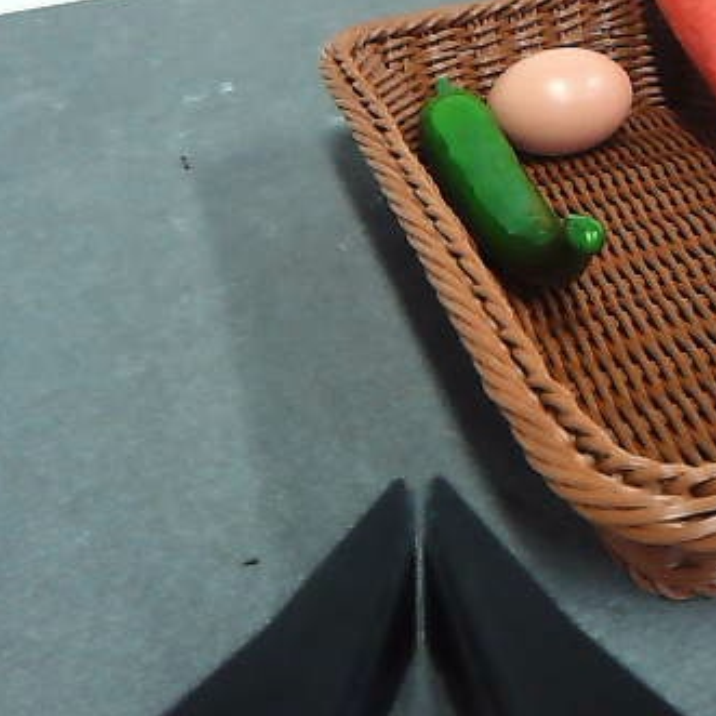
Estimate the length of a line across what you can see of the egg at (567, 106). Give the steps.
Real size ≈ 4.5 cm
Edge pixels: (534, 53), (593, 146)
Size in pixels = √((593 - 534)² + (146 - 53)²) = 110 px
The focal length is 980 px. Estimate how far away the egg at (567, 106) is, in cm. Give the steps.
Depth = focal length × real size / size in pixels = 980 × 4.5 / 110 = 40.1 cm
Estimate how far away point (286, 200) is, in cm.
43.2
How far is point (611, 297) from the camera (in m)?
0.33
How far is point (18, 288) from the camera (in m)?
0.39
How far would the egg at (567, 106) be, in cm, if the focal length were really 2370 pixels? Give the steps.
Depth = focal length × real size / size in pixels = 2370 × 4.5 / 110 = 97.0 cm
